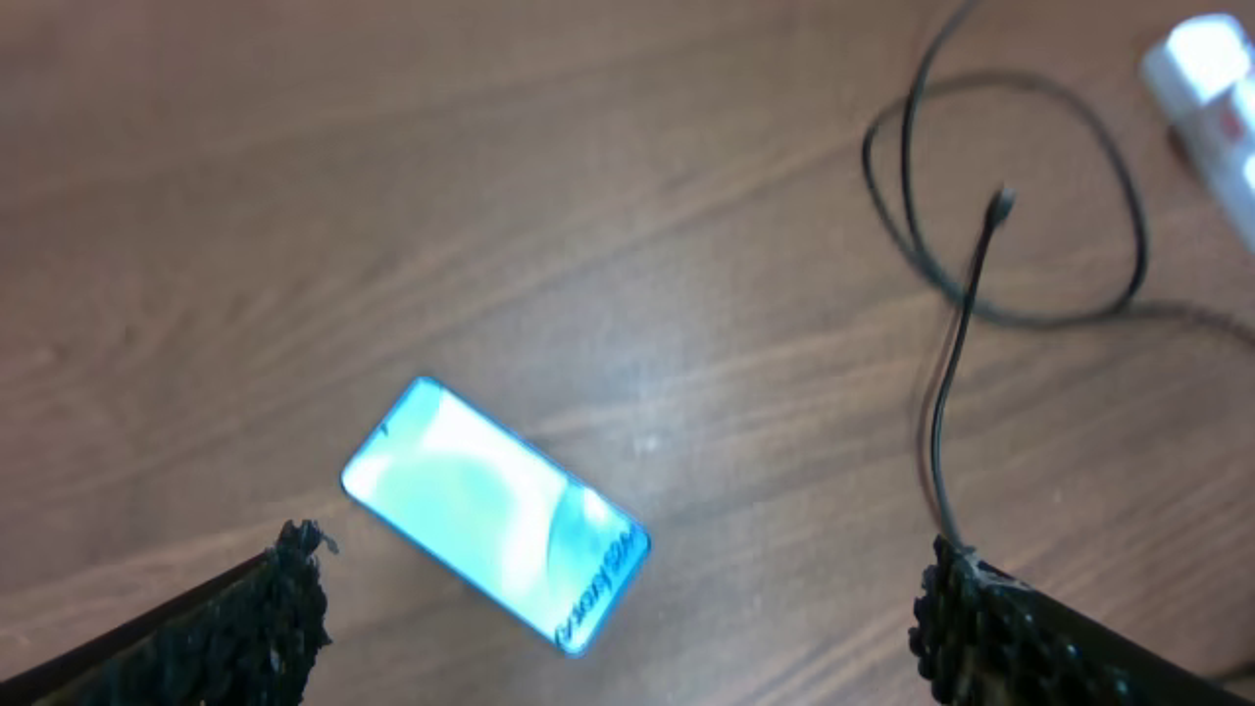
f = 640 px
Input: Ignore everything else; how wide is the phone?
Output: Probably around 7.3 cm.
Input: What's the physical length of the phone?
Output: I make the phone about 15.5 cm.
